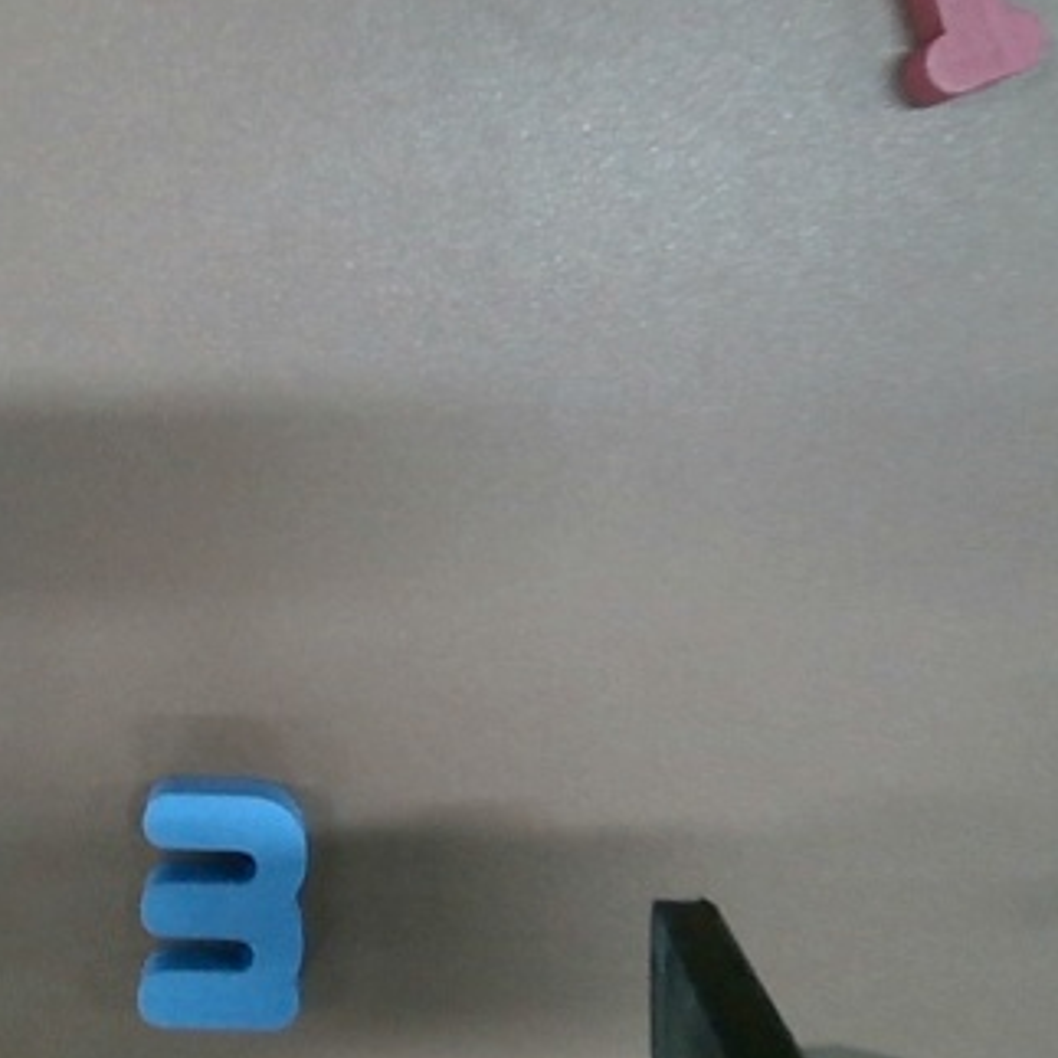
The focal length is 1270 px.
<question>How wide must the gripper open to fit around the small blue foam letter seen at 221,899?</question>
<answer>I'd put it at 2.2 cm.</answer>
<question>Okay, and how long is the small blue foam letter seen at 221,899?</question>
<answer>It's 3.7 cm long.</answer>
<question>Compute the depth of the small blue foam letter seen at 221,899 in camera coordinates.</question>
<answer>I'd say 18.4 cm.</answer>
